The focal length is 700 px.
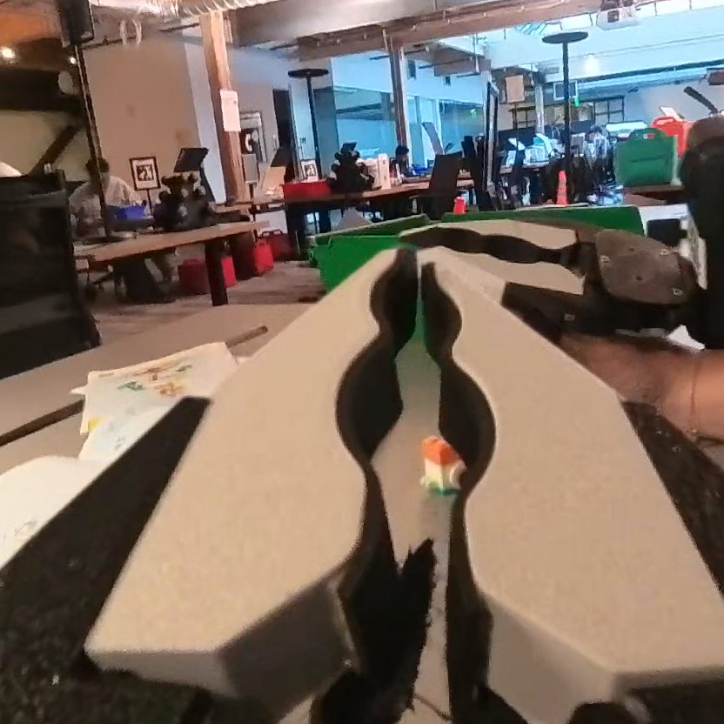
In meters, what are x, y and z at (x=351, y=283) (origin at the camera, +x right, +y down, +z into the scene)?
(-0.001, -0.014, 0.123)

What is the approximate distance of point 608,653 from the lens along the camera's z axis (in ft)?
0.211

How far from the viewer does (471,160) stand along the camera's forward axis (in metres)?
3.403

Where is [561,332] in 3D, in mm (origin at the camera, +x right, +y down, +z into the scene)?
(110, -17, 374)

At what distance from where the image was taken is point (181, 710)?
2.48 inches

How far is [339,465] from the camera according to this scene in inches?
3.39

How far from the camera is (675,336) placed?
1.560 ft

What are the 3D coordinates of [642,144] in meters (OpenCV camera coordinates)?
(1.649, -1.277, 3.924)

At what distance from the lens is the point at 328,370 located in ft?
0.335

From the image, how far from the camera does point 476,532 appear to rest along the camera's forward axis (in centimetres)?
7.7

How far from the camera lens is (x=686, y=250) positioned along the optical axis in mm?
1261

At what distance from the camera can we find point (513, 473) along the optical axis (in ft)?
0.274

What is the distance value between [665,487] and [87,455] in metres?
0.421
